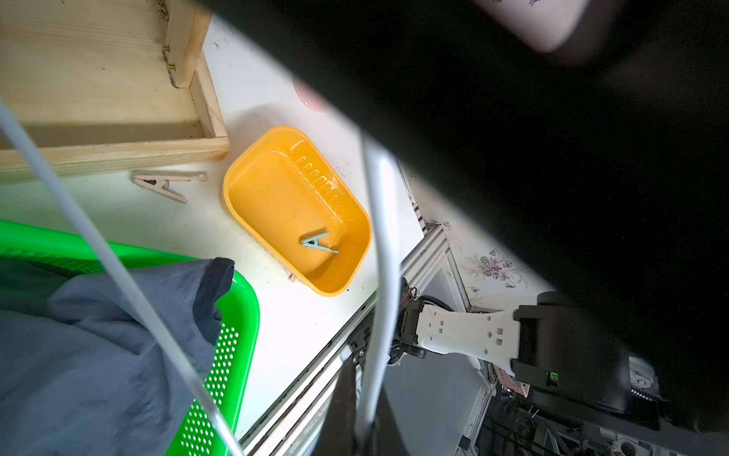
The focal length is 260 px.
Moving the tan plastic clothespin horizontally to reach the orange tray @ <289, 200>: right or left?
right
Would the fingertips overshoot the tan plastic clothespin if the gripper advanced 10 cm?
no
